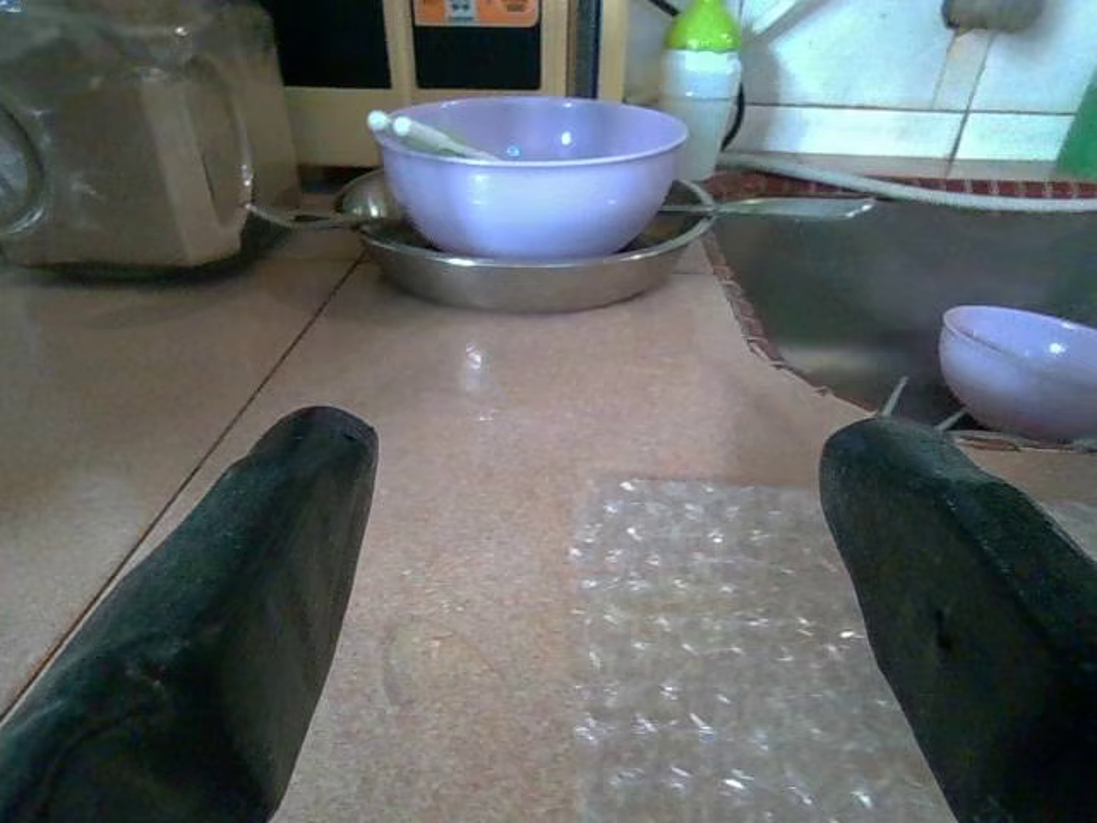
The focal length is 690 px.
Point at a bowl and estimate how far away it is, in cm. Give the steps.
Pixel: (585, 175)
Endpoints: (388, 178), (672, 178)
Size in pixels = 672 - 388 = 284 px
Actual size ≈ 12.2 cm
Depth = focal length · actual size / size in pixels = 690 · 12.2 / 284 = 29.6 cm
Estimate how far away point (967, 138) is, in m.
0.541
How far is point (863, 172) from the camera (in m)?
0.505
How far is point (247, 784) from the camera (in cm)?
6.3
